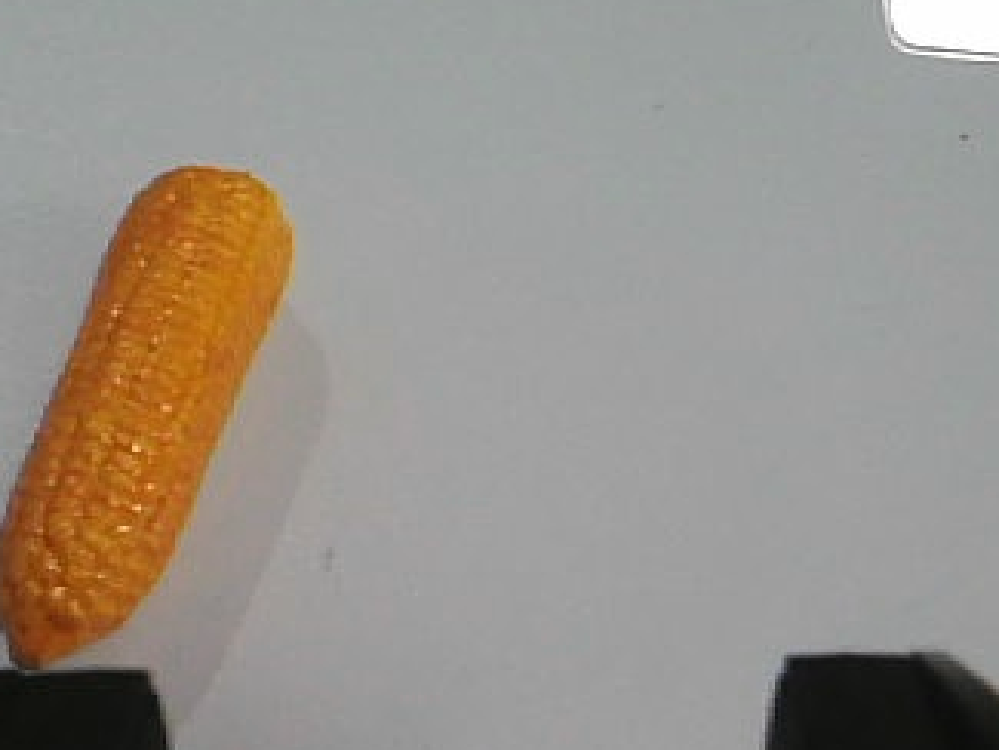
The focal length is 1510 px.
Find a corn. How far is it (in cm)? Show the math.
Location: (201, 253)
Endpoints: (55, 388), (210, 450)
Apparent size = √((210 - 55)² + (450 - 388)²) = 167 px
Real size ≈ 3.8 cm
Distance = focal length · real size / apparent size = 1510 · 3.8 / 167 = 34.4 cm
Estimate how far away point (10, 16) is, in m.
0.464
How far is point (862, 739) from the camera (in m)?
0.102
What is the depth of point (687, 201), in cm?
45.4
